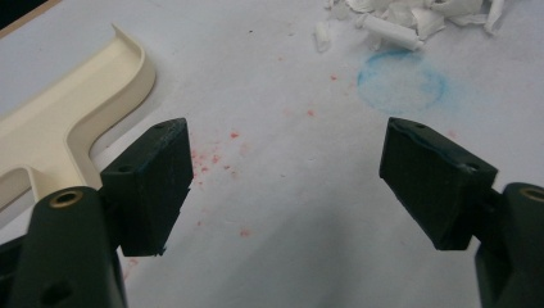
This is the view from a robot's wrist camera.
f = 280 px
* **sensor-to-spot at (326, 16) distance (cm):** 20.2
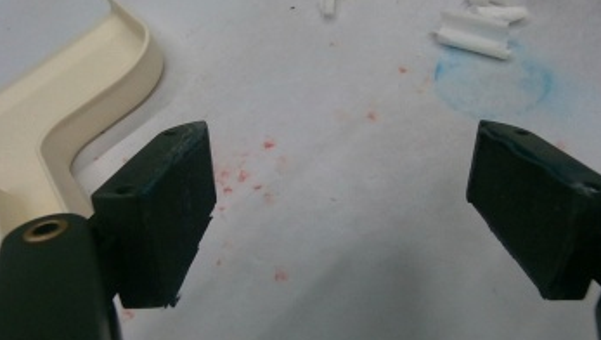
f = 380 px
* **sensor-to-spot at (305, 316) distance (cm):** 12.2
